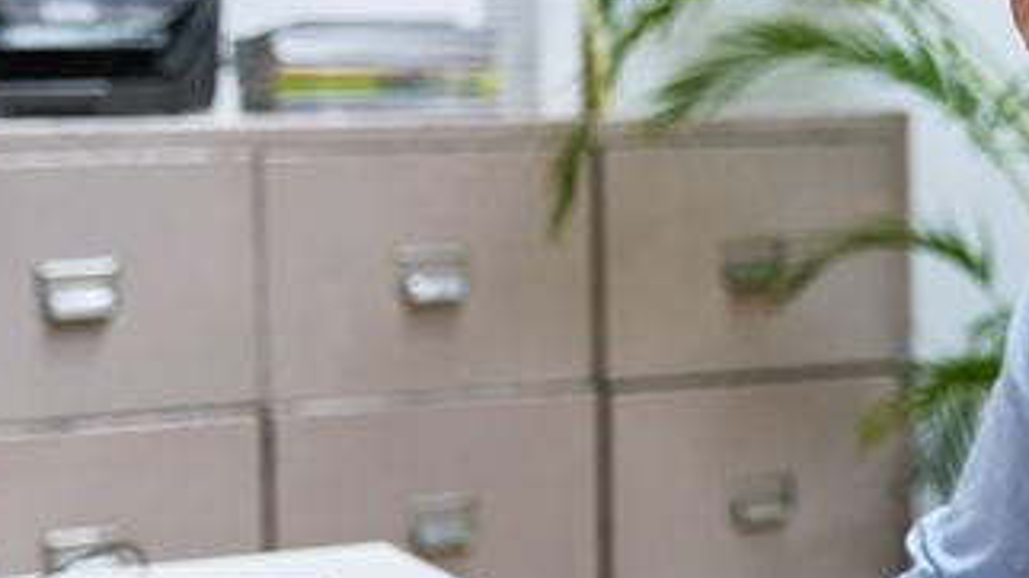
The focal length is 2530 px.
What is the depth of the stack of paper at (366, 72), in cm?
313.5
